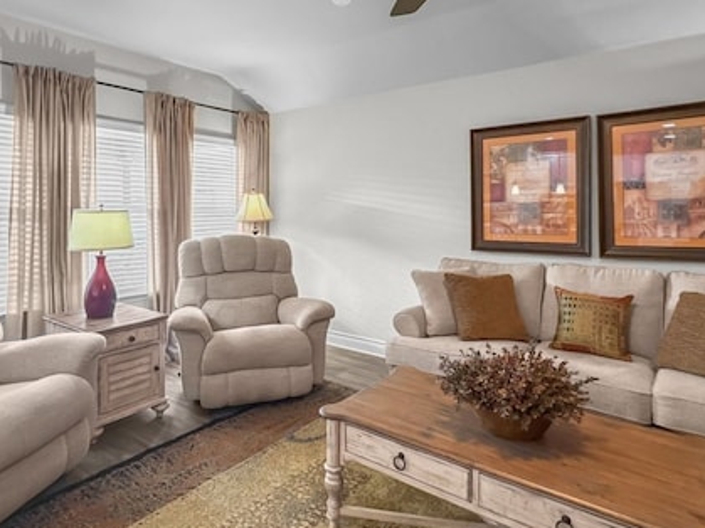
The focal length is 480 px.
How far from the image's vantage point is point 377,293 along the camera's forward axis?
456cm

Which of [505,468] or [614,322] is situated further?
[614,322]

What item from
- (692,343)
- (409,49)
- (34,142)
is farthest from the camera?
(409,49)

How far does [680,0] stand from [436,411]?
9.44 feet

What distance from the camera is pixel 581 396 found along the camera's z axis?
66.3 inches

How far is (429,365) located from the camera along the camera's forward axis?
9.93 ft

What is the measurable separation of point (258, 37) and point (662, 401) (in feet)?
11.6

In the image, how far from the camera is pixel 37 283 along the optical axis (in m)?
3.23

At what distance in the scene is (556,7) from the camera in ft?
10.8

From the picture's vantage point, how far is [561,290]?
126 inches

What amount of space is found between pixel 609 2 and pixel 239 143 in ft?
10.8

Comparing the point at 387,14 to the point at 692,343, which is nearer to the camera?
the point at 692,343

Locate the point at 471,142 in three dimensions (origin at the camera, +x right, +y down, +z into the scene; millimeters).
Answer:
(937, -976, 4016)

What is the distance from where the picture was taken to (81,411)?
2.13 meters

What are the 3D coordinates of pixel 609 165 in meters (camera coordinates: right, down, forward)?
(1.74, -0.67, 3.50)

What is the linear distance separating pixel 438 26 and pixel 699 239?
7.37 ft

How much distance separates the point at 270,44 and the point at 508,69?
1.89 metres

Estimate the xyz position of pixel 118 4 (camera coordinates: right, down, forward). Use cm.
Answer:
(-155, -170, 307)

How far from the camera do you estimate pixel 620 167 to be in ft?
11.4

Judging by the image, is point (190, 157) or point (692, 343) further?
point (190, 157)

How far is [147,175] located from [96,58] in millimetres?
965

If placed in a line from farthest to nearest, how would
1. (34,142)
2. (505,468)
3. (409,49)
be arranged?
(409,49) > (34,142) > (505,468)

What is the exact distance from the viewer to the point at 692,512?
4.46ft
